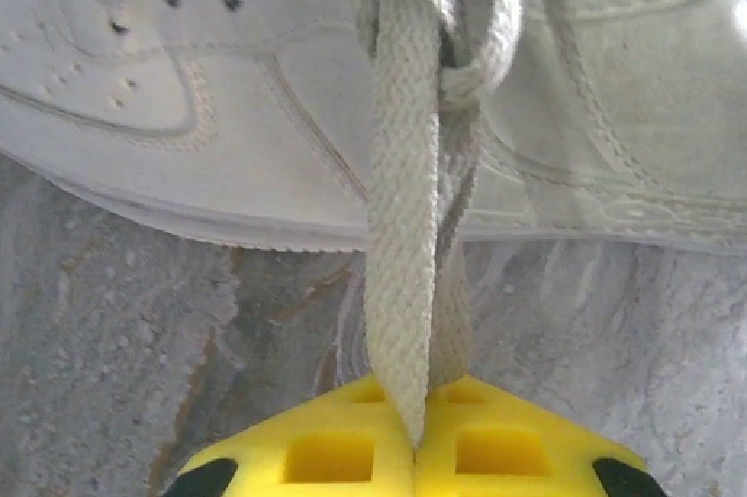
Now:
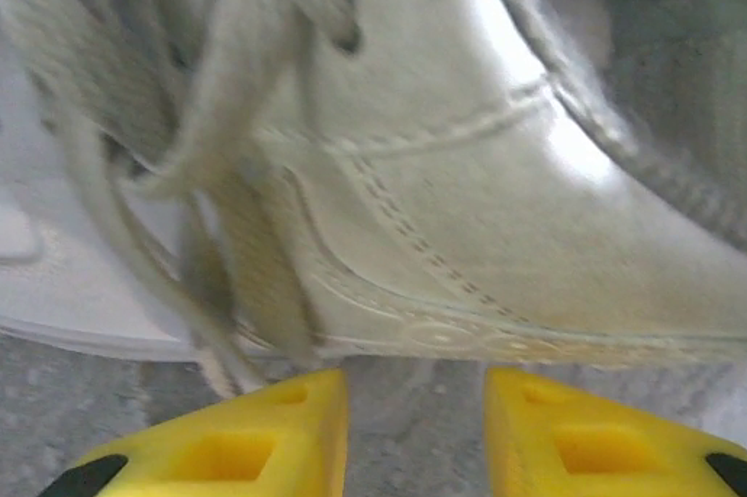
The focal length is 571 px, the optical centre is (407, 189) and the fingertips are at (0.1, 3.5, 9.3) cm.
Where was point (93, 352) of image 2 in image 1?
[193, 236]
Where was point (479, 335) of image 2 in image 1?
[604, 202]
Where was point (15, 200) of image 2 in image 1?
[179, 75]
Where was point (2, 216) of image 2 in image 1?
[162, 89]
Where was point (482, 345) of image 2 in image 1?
[601, 213]
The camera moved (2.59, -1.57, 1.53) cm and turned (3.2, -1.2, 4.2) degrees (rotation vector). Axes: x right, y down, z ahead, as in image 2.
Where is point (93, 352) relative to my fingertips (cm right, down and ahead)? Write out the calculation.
Match in image 1: (193, 236)
Lens distortion: small
With the camera's turn undone = (193, 236) rotated by (-3.2, 1.2, -4.2) degrees = (210, 283)
Shift in x = 210 − 93 = 117 px
Pixels from centre = 210 − 407 = -197 px
Depth = (focal length × move right − pixels from centre × move ahead) / shift = (571 × 2.59 − (-197) × 1.53) / 117 = (1478.89 − (-301.41)) / 117 = 1780.3 / 117 = 15.2 cm
Right of the camera ≈ -8.5 cm
Down from the camera ≈ 4.4 cm
Offset = (right, down, depth) − fingertips = (-8.5, 4.4, 15.2) − (0.1, 3.5, 9.3) = (-8.6, 0.9, 5.9) cm
If I closed now, would that point be between the fingertips? no
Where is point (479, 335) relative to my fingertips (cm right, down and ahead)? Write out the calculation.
Match in image 1: (604, 202)
Lens distortion: small
With the camera's turn undone = (604, 202) rotated by (-3.2, 1.2, -4.2) degrees = (620, 219)
Shift in x = 620 − 479 = 141 px
Pixels from centre = 620 − 407 = 213 px
Depth = (focal length × move right − pixels from centre × move ahead) / shift = (571 × 2.59 − 213 × 1.53) / 141 = (1478.89 − 325.89) / 141 = 1153 / 141 = 8.2 cm
Right of the camera = (x − centre x) × depth / focal length = (479 − 407) × 8.2 / 571 = 1.0 cm
Down from the camera = (y − centre y) × depth / focal length = (335 − 189) × 8.2 / 571 = 2.1 cm
Offset = (right, down, depth) − fingertips = (1.0, 2.1, 8.2) − (0.1, 3.5, 9.3) = (0.9, -1.4, -1.1) cm
If I closed now, would that point be between the fingertips? maybe
